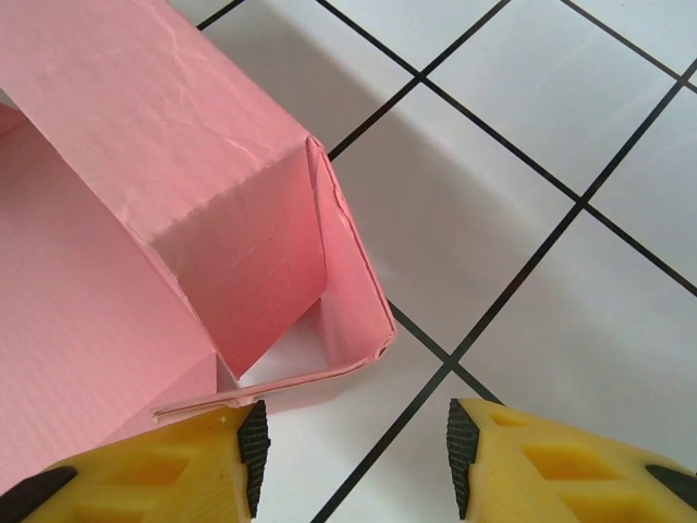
How much should the end effector move right or left, up or down, and forward or back to get to the pink paper box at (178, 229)?
1 inch left, then 2 inches up, then 0 inches back

